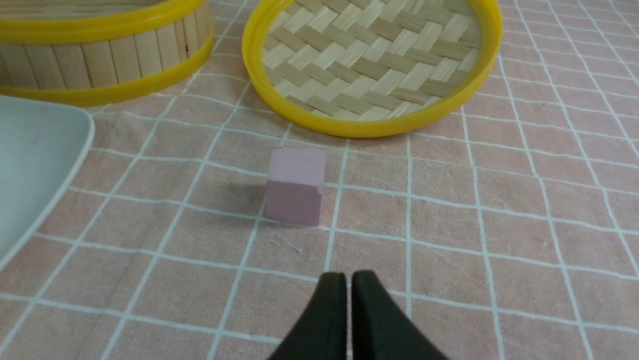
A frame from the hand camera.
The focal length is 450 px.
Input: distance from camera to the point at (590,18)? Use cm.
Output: 59.9
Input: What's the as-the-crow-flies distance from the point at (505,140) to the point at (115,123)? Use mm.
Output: 310
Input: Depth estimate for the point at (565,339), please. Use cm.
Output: 24.3
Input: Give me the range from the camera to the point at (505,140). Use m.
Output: 0.375
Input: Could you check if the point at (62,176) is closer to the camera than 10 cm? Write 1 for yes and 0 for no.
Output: 0
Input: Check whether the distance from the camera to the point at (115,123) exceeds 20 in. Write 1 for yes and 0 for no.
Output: 0
